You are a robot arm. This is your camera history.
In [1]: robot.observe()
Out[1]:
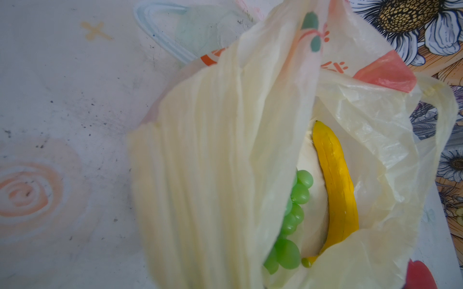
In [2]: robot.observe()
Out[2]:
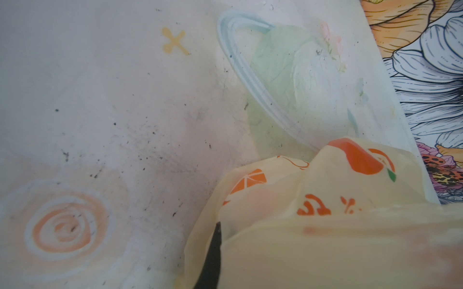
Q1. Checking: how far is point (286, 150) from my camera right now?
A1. 18.4cm

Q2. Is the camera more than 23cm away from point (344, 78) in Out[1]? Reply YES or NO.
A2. NO

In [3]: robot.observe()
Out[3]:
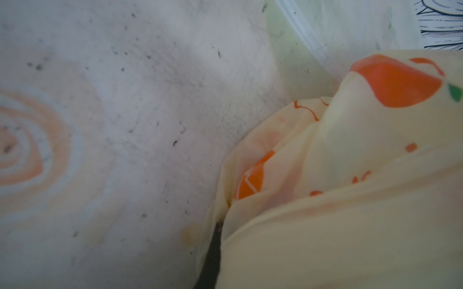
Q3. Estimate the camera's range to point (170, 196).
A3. 8.4cm

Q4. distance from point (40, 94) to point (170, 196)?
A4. 6.4cm

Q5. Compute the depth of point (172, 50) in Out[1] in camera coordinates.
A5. 18.4cm

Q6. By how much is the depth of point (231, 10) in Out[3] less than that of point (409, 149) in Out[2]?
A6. 30.0cm

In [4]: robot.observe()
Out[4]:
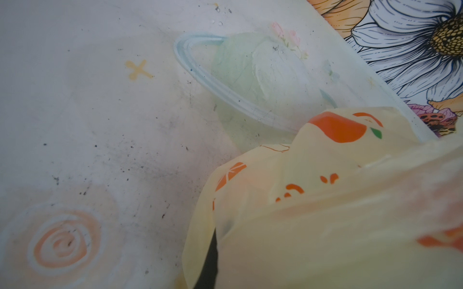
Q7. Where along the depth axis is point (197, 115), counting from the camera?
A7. 16.6cm

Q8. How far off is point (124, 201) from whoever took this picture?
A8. 12.2cm

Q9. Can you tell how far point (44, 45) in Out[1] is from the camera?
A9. 12.9cm

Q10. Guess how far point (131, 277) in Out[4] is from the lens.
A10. 11.3cm

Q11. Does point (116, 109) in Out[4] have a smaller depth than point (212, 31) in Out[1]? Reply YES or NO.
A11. YES

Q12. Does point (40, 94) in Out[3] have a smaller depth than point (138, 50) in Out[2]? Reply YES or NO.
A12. YES

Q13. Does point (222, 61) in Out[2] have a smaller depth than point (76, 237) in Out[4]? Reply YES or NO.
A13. NO

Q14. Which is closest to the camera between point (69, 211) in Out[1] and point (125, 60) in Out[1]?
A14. Point (69, 211) in Out[1]

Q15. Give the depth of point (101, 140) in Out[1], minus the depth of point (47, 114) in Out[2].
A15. 4.0cm

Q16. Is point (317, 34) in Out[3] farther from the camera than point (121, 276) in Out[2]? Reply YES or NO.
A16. YES

